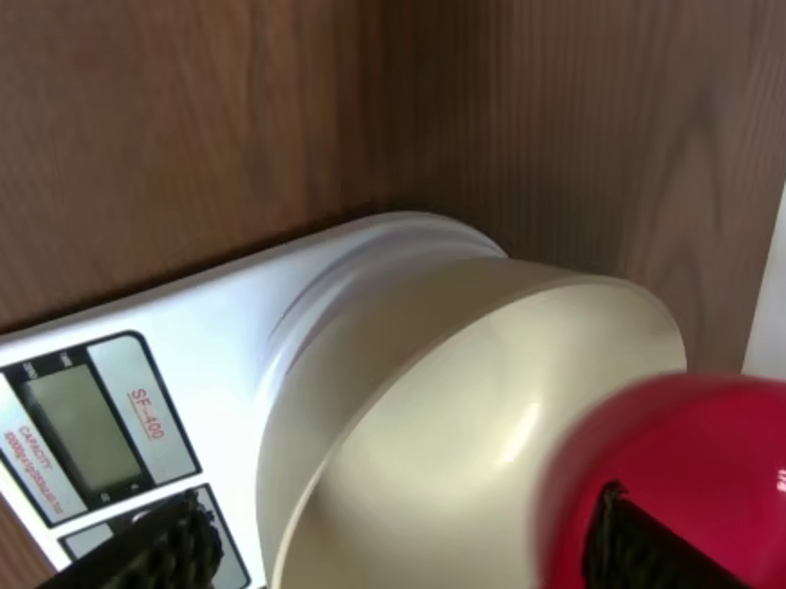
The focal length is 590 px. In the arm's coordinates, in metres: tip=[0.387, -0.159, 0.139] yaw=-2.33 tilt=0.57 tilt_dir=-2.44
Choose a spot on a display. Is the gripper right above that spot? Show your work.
Display: pixel (63, 393)
Going straight down, the gripper lands at: (175, 244)
Error right in the image ≈ -0.046 m
Error up in the image ≈ -0.037 m
Image right, in the arm's axes = (cos(yaw), sin(yaw)) = (cos(-2.33), sin(-2.33)) = (-0.688, -0.725)
Image up, in the arm's axes = (-sin(yaw), cos(yaw)) = (0.725, -0.688)
Move = error right * image right + error up * image up = -0.046 * (-0.688, -0.725) + (-0.037) * (0.725, -0.688) = (0.005, 0.059) m
New position = tip + move = (0.387, -0.159) + (0.005, 0.059) = (0.392, -0.100) m
Distance to move = sqrt(0.005^2 + 0.059^2) = 0.059 m
Lined up (within 0.02 m)? 0.059 >= 0.02, so no
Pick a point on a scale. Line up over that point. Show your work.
Scale: pixel (107, 404)
Going straight down, the gripper lands at: (175, 244)
Error right in the image ≈ -0.035 m
Error up in the image ≈ -0.044 m
Image right, in the arm's axes = (cos(yaw), sin(yaw)) = (cos(-2.33), sin(-2.33)) = (-0.688, -0.725)
Image up, in the arm's axes = (-sin(yaw), cos(yaw)) = (0.725, -0.688)
Move = error right * image right + error up * image up = -0.035 * (-0.688, -0.725) + (-0.044) * (0.725, -0.688) = (-0.008, 0.056) m
New position = tip + move = (0.387, -0.159) + (-0.008, 0.056) = (0.379, -0.103) m
Distance to move = sqrt((-0.008)^2 + 0.056^2) = 0.057 m
Lined up to begin with (within 0.02 m)? 0.057 >= 0.02, so no
